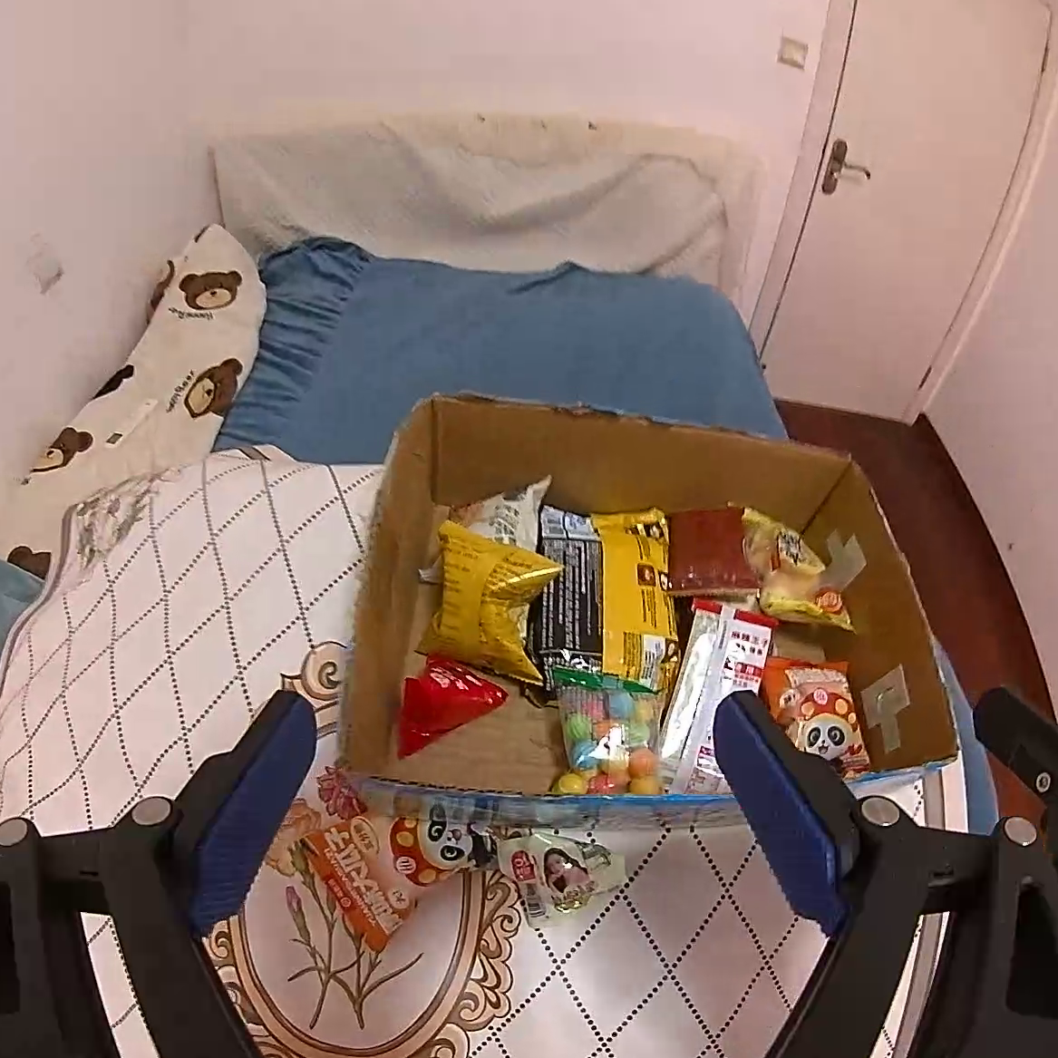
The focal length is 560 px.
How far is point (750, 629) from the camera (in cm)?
32.4
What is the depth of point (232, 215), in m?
1.221
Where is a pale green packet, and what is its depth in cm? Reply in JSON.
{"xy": [563, 872], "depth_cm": 27.0}
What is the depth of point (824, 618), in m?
0.332
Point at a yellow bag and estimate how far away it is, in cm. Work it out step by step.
Pixel: (490, 605)
Edge pixels: (478, 668), (501, 543)
Size in pixels = sqrt((501 - 478)^2 + (668 - 543)^2) = 127 px
Physical size: about 7.3 cm
Depth = focal length * physical size / size in pixels = 560 * 7.3 / 127 = 32.2 cm
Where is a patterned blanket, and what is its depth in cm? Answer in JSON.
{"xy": [164, 614], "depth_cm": 35.1}
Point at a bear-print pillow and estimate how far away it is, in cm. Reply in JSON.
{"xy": [173, 378], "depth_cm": 95.4}
